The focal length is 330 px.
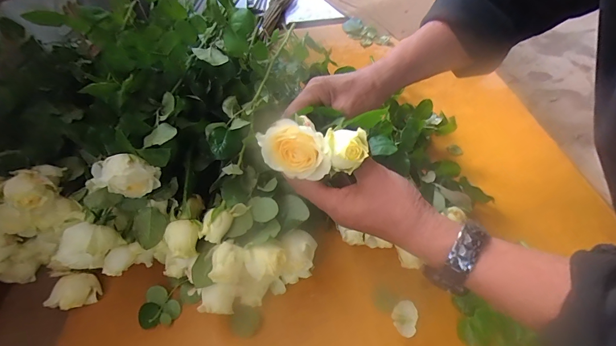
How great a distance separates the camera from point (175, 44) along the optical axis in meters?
0.436

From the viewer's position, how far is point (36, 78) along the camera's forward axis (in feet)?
1.570

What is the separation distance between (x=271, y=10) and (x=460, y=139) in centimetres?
67.4

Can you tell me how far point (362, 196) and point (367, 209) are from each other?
0.014 meters

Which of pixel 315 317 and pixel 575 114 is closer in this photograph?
pixel 315 317

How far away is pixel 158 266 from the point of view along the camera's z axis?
1.486ft

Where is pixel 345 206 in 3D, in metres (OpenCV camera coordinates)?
(0.035, 0.030, 0.299)

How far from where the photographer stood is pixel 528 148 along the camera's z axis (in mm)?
594

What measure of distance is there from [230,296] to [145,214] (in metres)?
0.147

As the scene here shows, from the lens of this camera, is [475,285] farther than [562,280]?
Yes

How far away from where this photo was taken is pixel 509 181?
1.769 ft

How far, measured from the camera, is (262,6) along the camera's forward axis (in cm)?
106.3

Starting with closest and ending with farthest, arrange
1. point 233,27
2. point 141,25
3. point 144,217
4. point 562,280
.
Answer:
point 562,280 → point 144,217 → point 233,27 → point 141,25

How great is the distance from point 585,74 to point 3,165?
2.545 metres

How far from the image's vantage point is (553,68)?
1.913 meters

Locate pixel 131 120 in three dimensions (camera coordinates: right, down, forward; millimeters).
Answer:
(-214, -63, 397)

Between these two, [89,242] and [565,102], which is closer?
[89,242]

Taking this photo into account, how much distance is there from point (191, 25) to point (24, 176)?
293mm

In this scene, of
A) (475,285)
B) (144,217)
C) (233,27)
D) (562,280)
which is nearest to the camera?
(562,280)

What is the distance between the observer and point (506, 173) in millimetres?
558

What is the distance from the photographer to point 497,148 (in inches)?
23.62

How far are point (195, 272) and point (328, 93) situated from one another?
26.7 cm

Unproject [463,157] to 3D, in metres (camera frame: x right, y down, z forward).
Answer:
(0.280, -0.027, 0.591)
